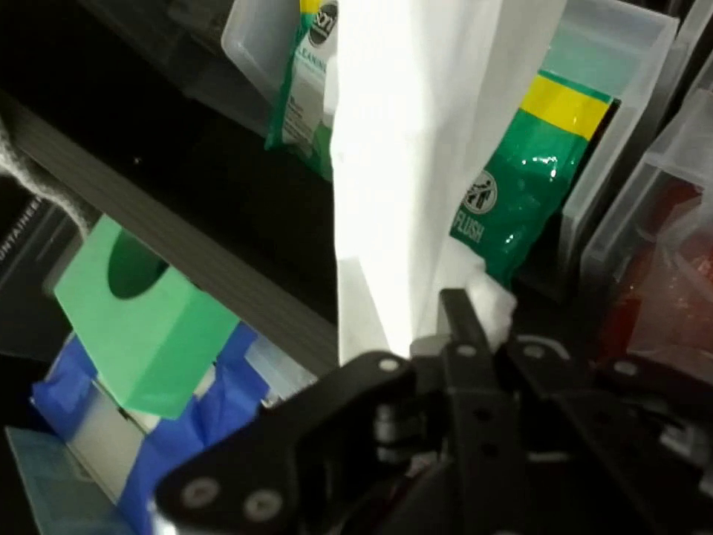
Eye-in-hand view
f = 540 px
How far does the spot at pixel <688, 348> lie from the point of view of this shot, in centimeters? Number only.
31.5

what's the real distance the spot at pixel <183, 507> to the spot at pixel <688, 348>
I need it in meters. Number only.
0.322

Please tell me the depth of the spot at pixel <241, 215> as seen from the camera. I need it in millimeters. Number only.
720

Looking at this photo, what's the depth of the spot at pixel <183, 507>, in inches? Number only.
3.2

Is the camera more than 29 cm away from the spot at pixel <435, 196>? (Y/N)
N

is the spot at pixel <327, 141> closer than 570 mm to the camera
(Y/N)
Y

